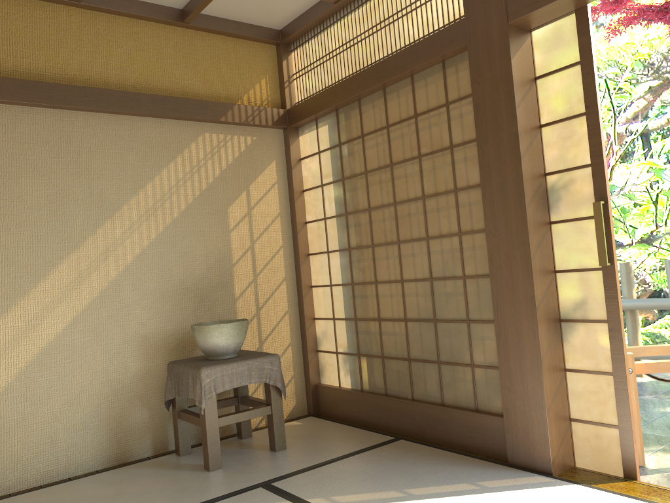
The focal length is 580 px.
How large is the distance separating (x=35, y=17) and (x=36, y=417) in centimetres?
240

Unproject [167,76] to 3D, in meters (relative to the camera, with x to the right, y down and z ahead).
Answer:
(-1.16, -1.21, 4.03)

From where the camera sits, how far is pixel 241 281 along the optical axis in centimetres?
424

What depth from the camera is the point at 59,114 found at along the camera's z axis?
359 centimetres

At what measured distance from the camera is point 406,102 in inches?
142

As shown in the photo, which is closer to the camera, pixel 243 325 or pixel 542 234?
pixel 542 234

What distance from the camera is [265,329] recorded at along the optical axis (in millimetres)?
4328

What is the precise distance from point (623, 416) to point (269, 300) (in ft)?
8.23

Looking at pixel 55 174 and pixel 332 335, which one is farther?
pixel 332 335

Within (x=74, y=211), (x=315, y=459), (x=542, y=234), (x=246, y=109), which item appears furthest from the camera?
(x=246, y=109)

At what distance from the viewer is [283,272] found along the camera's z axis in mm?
4464

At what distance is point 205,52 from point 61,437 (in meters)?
2.75

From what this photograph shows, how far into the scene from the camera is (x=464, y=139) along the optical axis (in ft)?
10.7

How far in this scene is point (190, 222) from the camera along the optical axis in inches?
159

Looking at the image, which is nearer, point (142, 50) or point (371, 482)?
point (371, 482)

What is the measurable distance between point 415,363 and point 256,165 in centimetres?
190

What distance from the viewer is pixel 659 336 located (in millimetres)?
7858

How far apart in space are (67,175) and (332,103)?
5.90 feet

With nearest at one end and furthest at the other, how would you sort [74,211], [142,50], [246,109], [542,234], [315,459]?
[542,234] → [315,459] → [74,211] → [142,50] → [246,109]

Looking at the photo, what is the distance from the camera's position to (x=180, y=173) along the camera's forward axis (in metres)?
4.03

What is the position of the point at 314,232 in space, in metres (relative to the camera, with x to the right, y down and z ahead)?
(-0.16, -0.14, 4.46)

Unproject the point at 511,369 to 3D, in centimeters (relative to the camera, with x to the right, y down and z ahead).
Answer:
(90, 60, 297)

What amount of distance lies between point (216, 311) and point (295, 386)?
882 mm
